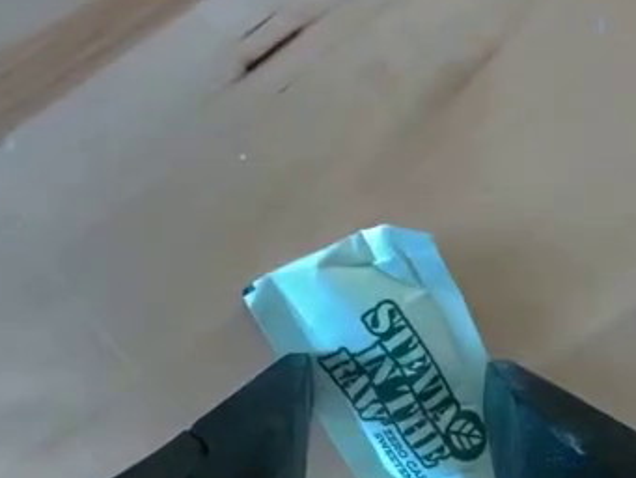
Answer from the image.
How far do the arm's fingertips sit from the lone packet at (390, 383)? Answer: Roughly 0.7 centimeters.
